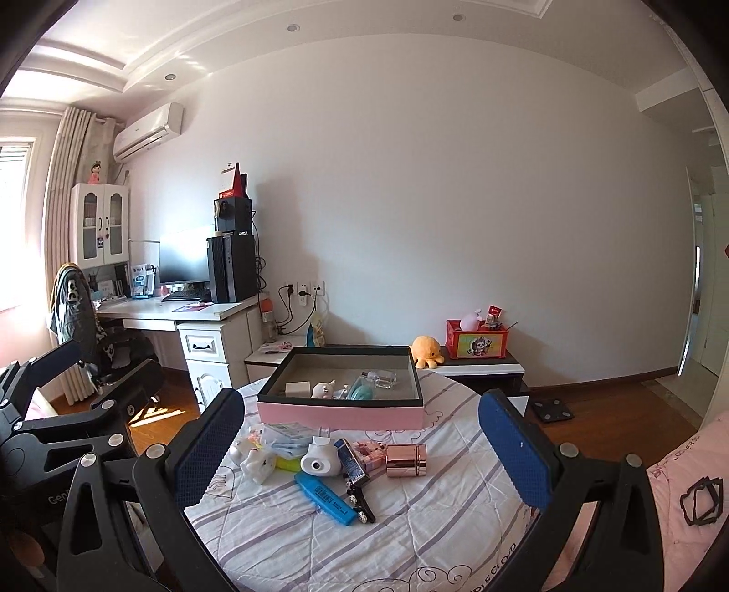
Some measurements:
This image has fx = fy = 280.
Prompt: Along the viewing direction, how far away is the striped round tabletop at (x=410, y=524) (meters)?
Response: 0.24

Prompt: Measure the straight-line distance from the spot at (x=578, y=422) to the shallow pink-walled box at (x=341, y=412). (in meters)
Response: 1.69

Prompt: Relative to the shallow pink-walled box at (x=341, y=412), how far back does the spot at (x=578, y=422) sit (meters)?
Response: 0.81

